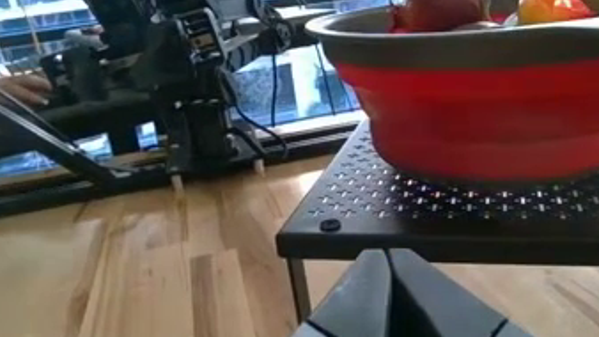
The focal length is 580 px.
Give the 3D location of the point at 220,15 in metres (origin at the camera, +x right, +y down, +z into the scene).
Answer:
(-0.105, -0.207, 0.783)

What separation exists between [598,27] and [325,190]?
0.509 ft

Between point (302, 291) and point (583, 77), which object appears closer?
point (583, 77)

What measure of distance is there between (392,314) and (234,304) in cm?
39.7

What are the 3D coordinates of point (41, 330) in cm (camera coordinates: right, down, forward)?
(-20.5, 13.0, 47.1)

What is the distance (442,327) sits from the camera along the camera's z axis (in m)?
0.071

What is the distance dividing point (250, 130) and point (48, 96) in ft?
1.190

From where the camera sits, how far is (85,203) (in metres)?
0.739

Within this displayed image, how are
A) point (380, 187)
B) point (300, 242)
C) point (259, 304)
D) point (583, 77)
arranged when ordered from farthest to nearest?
point (259, 304)
point (380, 187)
point (300, 242)
point (583, 77)

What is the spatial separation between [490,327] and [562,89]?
0.581 ft

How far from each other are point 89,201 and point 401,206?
56.6 centimetres

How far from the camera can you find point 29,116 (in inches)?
33.01

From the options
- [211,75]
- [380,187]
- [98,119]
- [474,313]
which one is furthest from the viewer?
[98,119]

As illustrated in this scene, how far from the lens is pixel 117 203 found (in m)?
0.725

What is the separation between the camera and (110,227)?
64.8cm

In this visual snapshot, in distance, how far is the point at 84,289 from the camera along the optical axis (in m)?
0.525

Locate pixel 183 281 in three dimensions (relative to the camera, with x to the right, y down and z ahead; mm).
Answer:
(-101, 99, 513)

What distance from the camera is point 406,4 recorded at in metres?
0.329

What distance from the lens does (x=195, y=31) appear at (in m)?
0.586

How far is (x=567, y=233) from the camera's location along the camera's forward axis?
226 millimetres

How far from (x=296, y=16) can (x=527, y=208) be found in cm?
99.2

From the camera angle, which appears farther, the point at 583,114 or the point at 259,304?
the point at 259,304

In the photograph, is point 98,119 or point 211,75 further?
point 98,119
